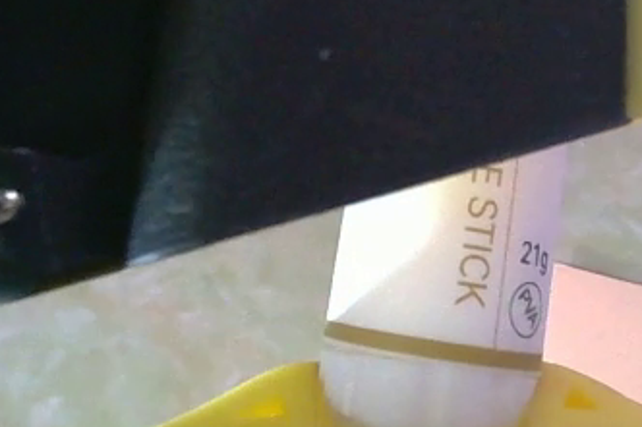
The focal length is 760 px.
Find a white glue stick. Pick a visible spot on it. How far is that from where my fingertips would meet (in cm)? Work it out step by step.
Where the fingertips would meet: at (414, 408), depth ≈ 9.3 cm
White glue stick: at (443, 265), depth ≈ 7.8 cm
Ahead = object depth - fingertip depth = 7.8 - 9.3 = -1.5 cm
Right of the fingertips ≈ 0.3 cm
Down from the fingertips ≈ -2.1 cm
Distance = √(ahead² + right² + down²) = √((-1.5)² + 0.3² + (-2.1)²) = 2.6 cm
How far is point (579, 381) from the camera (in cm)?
8.4
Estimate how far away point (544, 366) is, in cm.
8.8
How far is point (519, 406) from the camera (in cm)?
7.9
